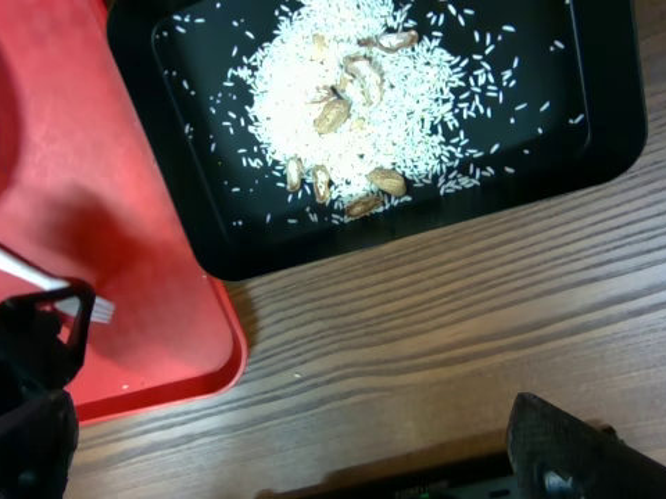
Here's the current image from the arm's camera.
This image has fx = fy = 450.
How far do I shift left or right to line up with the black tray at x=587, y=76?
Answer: 17.3cm right
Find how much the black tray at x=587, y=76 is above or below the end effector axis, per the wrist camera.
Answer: 5.4cm up
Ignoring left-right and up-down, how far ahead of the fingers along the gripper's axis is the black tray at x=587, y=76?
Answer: 21.0cm
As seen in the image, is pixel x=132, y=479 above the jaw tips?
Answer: no
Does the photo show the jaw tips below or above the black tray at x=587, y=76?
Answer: below
